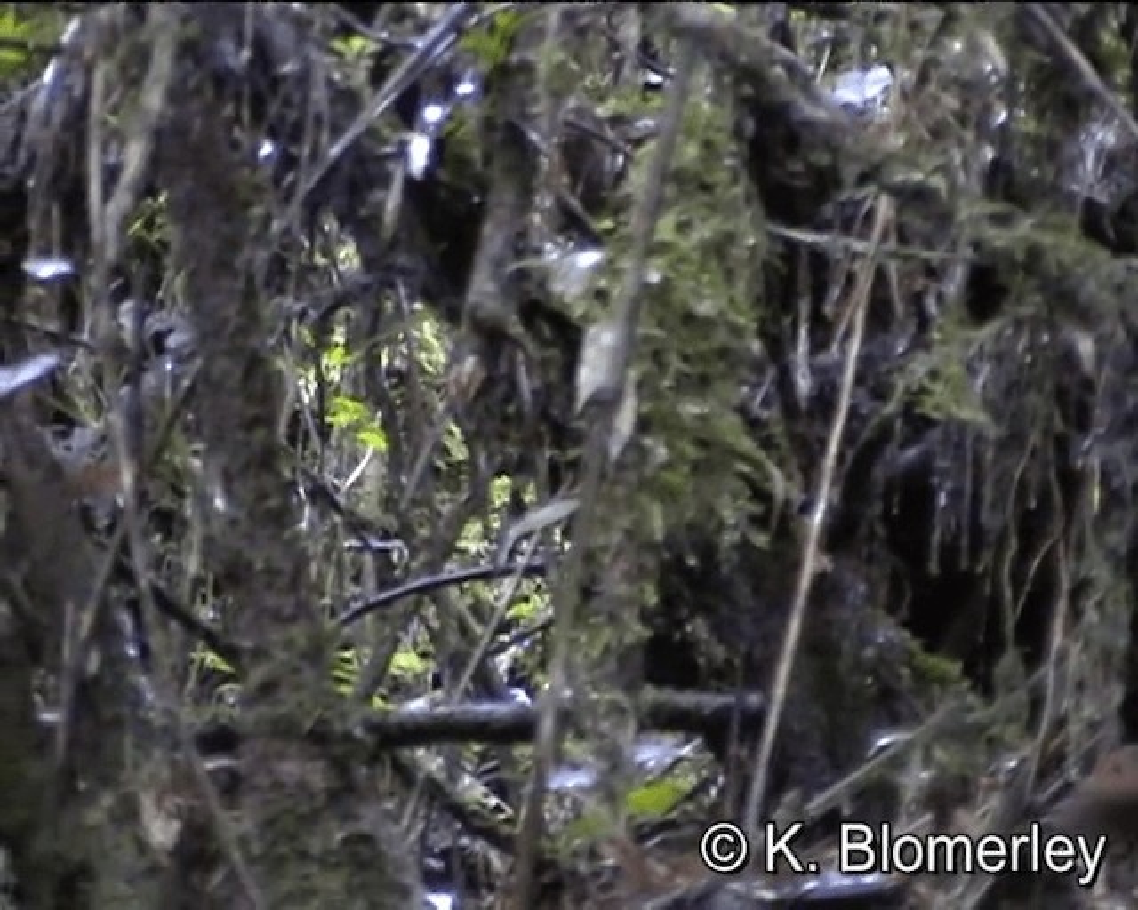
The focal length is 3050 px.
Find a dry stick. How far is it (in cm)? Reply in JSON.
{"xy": [813, 537], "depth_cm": 271.0}
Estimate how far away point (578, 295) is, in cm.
297.3
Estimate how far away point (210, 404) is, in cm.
288.1
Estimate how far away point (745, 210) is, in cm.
291.6
